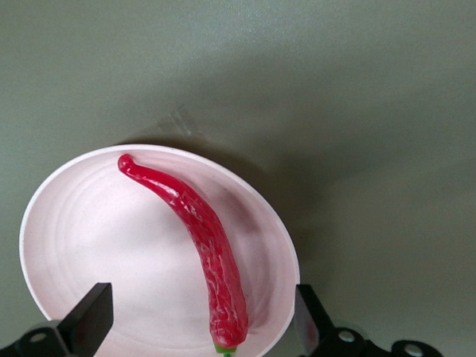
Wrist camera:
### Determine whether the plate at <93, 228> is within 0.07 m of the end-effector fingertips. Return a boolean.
false

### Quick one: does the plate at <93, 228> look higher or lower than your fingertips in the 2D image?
higher

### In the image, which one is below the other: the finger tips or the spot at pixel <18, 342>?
the spot at pixel <18, 342>

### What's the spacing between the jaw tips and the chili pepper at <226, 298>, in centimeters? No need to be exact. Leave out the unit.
5

